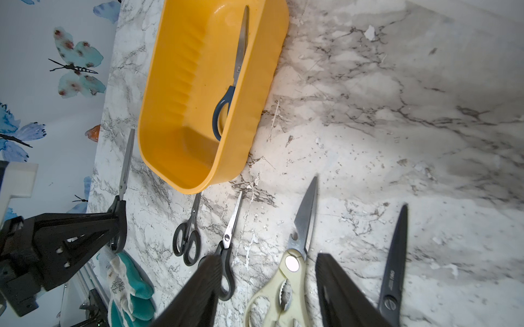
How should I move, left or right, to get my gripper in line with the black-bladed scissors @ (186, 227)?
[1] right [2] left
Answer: [2]
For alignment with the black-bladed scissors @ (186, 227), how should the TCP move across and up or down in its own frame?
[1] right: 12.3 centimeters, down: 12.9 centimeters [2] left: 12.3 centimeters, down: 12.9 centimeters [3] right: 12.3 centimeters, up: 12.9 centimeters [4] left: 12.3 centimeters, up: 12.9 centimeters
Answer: [2]
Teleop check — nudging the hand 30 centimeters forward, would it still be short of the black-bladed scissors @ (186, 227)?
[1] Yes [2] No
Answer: [2]
